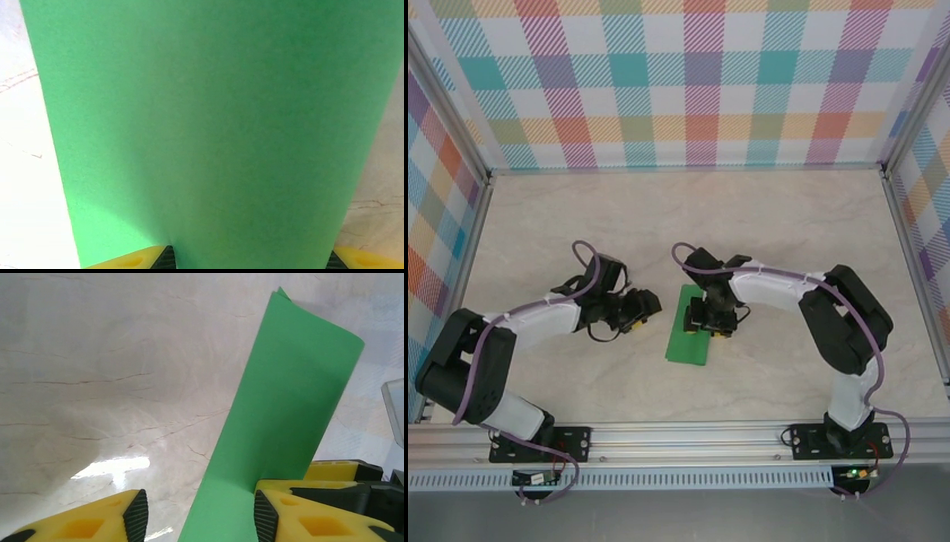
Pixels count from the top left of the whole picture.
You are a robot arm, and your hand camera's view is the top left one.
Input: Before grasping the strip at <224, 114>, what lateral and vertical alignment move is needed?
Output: 6 mm left / 47 mm up
